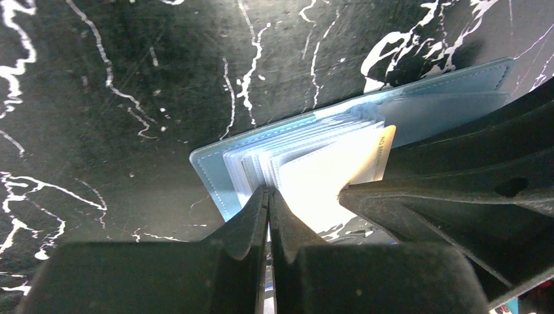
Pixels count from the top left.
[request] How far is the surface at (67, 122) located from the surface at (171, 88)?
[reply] 0.035 m
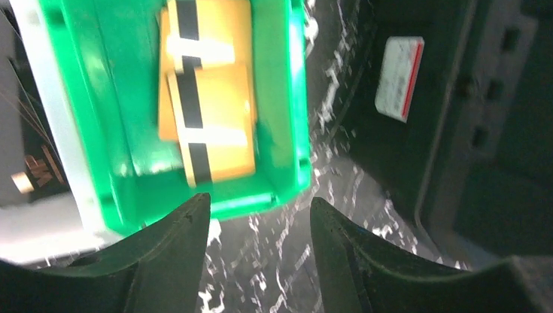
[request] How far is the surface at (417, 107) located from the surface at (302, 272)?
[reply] 0.205 m
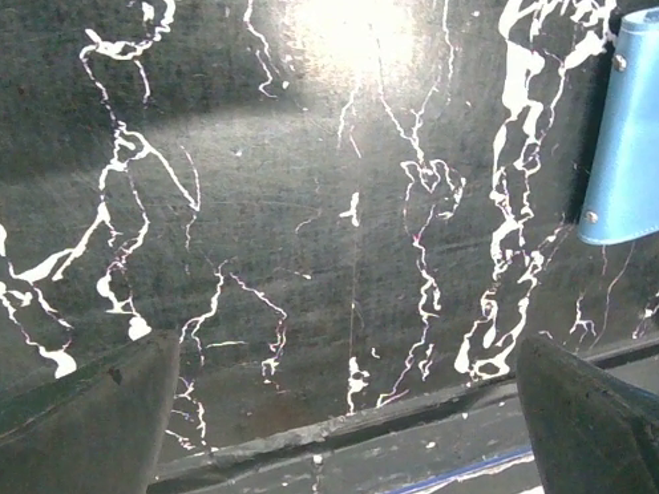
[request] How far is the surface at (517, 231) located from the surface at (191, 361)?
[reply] 0.165 m
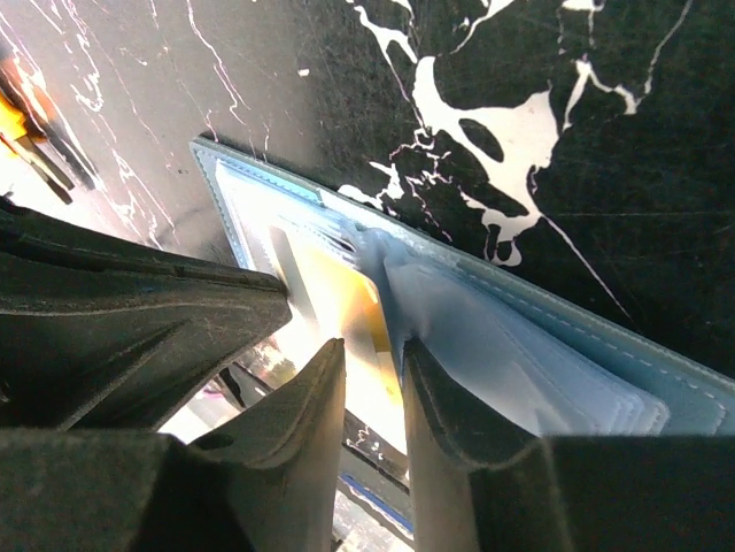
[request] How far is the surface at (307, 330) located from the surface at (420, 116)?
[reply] 0.103 m
